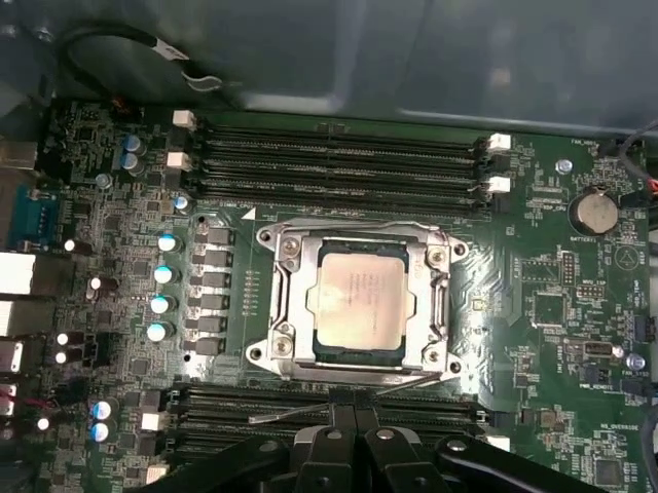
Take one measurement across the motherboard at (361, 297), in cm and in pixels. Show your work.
True size: about 29.3 cm
Edge pixels: (39, 297), (648, 297)
Apparent size = 648 - 39 = 609 px
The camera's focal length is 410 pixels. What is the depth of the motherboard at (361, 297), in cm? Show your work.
Distance from the camera = focal length * true size / apparent size = 410 * 29.3 / 609 = 19.7 cm
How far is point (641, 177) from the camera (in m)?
0.190
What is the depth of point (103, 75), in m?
0.182
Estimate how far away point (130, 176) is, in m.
0.203
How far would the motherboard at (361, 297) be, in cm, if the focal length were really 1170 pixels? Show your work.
Distance from the camera = focal length * true size / apparent size = 1170 * 29.3 / 609 = 56.3 cm
